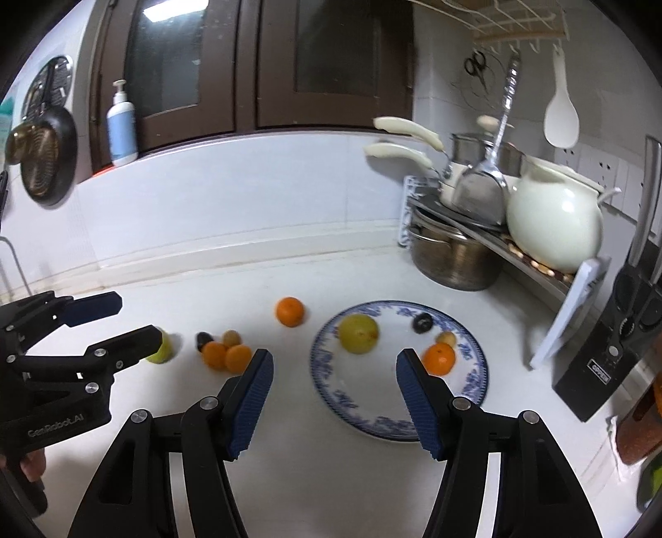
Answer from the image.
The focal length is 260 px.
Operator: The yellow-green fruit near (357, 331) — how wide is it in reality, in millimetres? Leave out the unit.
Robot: 47
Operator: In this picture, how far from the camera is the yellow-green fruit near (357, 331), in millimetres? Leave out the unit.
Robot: 279
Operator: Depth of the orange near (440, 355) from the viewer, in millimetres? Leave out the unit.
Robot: 260
